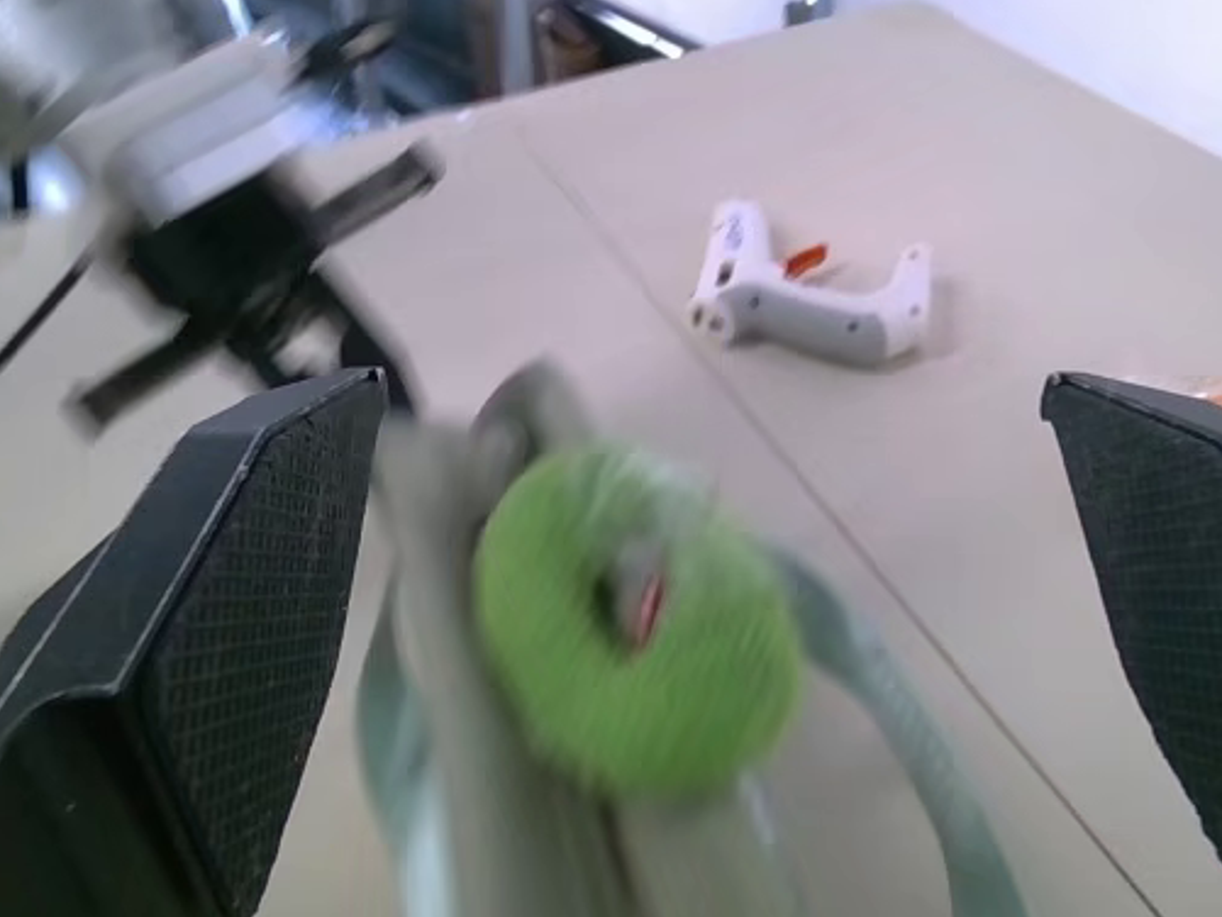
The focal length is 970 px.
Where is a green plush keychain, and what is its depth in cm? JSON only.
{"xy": [637, 630], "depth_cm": 19.3}
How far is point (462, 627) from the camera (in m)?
0.211
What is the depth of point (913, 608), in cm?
37.5
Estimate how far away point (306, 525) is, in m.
0.080
